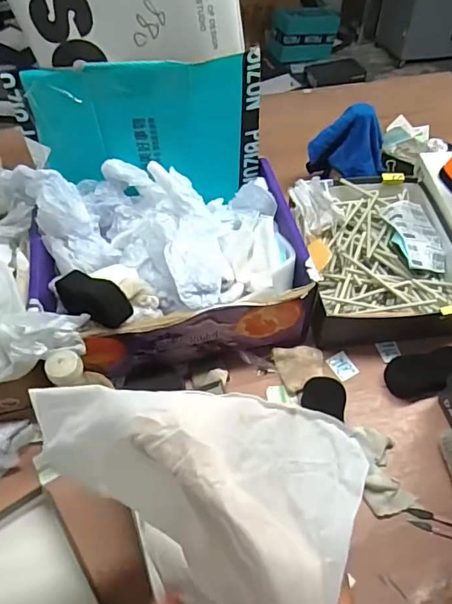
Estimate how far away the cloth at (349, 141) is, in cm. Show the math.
Edge pixels: (307, 145), (382, 145)
Physical span: about 14.2 cm
Span in pixels = 382 - 307 = 75 px
Focal length: about 480 px
Depth = focal length * physical span / span in pixels = 480 * 14.2 / 75 = 90.9 cm
